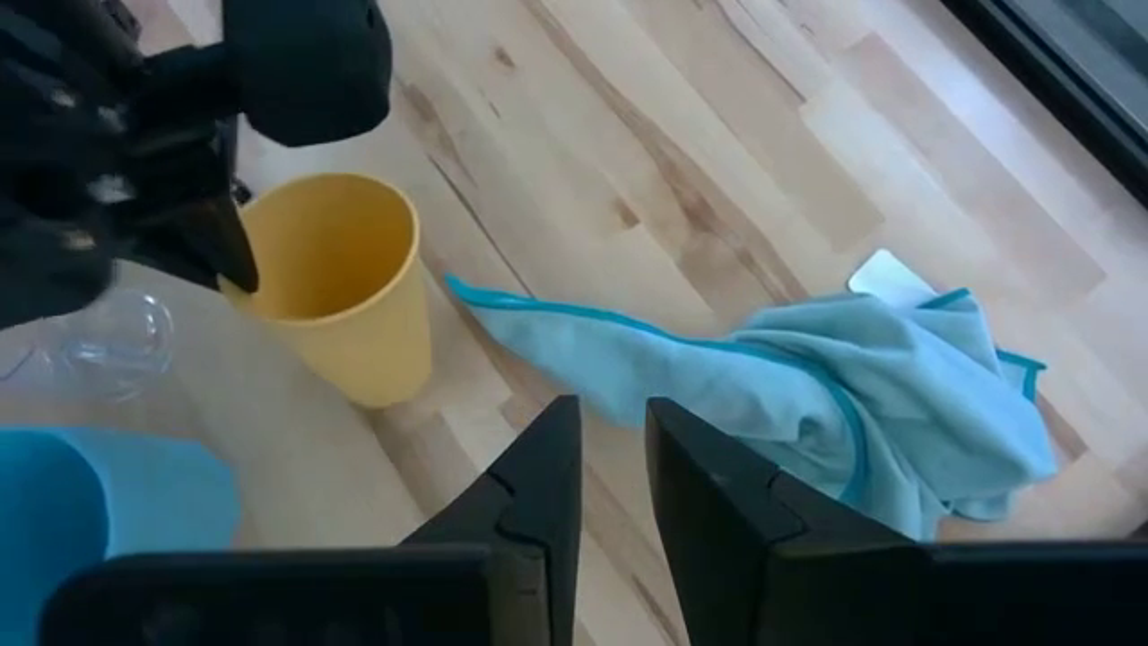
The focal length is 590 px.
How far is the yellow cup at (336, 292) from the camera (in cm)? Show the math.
True size ≈ 7.8 cm
Endpoints: (293, 346), (410, 203)
Size in the image = √((410 − 293)² + (346 − 203)²) = 185 px
Distance from the camera = focal length × true size / size in the image = 590 × 7.8 / 185 = 24.9 cm
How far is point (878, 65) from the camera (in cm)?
40.7
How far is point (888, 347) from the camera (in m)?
0.314
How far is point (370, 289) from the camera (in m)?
0.310
